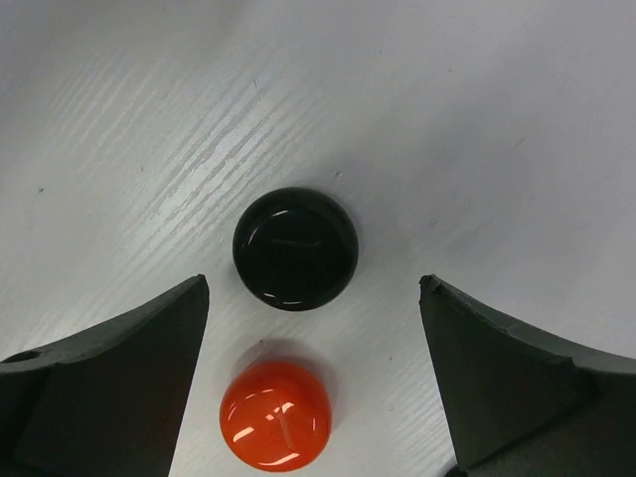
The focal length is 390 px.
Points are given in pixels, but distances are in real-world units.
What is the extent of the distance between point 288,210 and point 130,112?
0.077 metres

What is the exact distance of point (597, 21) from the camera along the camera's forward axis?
0.138m

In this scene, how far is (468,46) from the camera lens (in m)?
0.142

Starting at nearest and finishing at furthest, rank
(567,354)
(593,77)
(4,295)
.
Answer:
1. (567,354)
2. (593,77)
3. (4,295)

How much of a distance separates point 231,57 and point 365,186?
2.82 inches

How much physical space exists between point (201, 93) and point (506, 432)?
0.148 meters

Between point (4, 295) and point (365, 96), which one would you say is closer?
point (365, 96)

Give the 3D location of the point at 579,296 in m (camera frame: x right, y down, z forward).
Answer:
(0.109, 0.024, 0.160)

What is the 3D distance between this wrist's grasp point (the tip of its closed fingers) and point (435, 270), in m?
0.052

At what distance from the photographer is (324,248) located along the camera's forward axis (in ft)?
0.467

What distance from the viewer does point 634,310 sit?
160 mm

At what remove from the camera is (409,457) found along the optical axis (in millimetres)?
180

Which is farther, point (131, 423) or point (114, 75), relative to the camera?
point (114, 75)

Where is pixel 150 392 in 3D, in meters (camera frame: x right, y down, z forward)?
(-0.042, 0.038, 0.097)

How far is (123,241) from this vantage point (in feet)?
0.544

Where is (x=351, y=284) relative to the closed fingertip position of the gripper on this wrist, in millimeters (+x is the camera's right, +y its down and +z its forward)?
(16, 2, 15)

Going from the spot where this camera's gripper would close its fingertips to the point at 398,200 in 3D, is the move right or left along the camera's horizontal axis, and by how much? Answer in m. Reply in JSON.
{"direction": "right", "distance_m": 0.034}

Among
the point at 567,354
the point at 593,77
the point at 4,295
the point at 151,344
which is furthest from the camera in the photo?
the point at 4,295

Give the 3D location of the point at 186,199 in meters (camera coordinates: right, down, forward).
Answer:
(-0.054, -0.017, 0.160)

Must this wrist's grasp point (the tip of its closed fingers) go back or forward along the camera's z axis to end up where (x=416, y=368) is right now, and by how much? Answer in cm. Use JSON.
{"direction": "forward", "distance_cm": 2.1}

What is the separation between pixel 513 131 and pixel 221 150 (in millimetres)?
114

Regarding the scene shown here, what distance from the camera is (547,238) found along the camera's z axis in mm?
156

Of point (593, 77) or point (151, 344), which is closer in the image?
point (151, 344)

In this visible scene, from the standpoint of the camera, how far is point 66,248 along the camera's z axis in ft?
0.551

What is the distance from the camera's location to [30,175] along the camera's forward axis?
162 millimetres

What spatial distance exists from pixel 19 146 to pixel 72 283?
6.1 centimetres

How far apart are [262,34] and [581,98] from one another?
0.402ft
